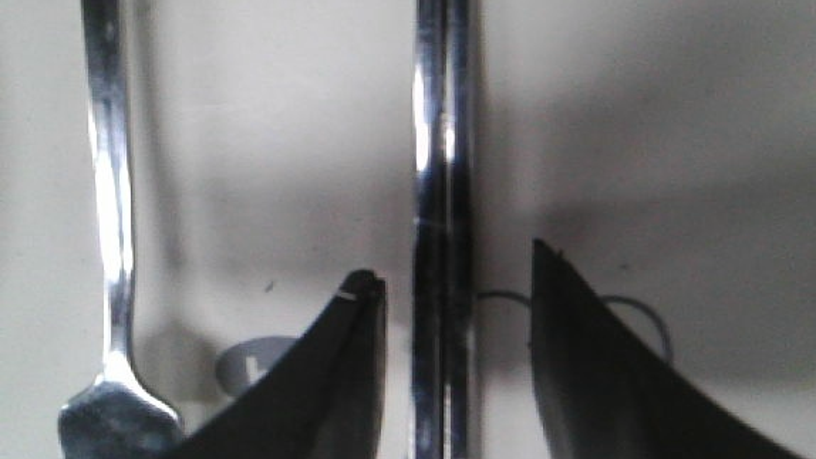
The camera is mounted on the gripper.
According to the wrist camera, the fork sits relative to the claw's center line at 24 millimetres down.
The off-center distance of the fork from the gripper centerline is 63 millimetres left.
